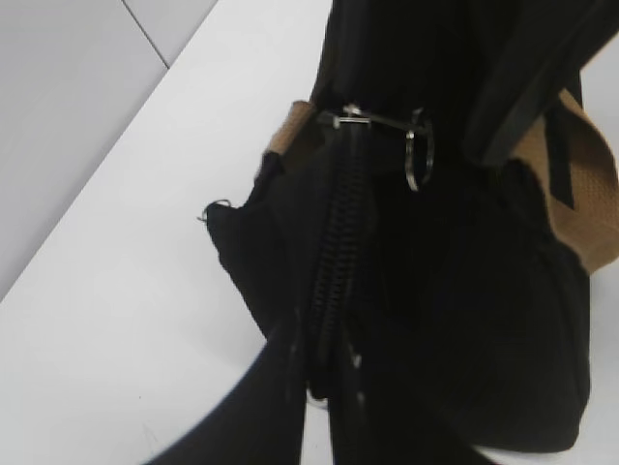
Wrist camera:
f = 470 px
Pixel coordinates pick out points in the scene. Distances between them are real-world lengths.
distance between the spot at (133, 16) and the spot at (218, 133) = 192mm.
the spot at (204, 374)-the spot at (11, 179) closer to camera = The spot at (204, 374).
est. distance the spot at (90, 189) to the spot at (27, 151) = 71mm.
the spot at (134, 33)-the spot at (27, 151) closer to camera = The spot at (27, 151).
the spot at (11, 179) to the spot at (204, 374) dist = 287mm.
